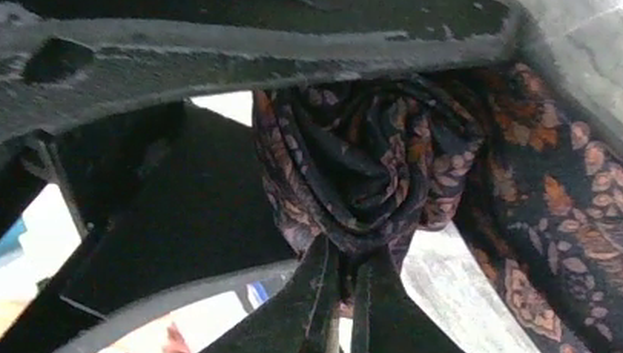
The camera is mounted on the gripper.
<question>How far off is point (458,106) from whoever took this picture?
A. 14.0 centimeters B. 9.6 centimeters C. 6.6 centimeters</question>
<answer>A.</answer>
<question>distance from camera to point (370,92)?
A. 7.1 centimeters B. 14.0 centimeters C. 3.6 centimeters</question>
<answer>B.</answer>
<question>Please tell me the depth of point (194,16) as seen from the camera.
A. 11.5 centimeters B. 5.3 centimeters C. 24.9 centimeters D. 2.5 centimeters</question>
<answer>A.</answer>
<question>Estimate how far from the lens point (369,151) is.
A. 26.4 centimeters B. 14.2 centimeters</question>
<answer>B.</answer>
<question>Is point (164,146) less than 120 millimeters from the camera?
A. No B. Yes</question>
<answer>A.</answer>
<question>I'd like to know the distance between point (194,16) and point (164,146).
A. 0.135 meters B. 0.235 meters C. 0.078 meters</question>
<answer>C.</answer>
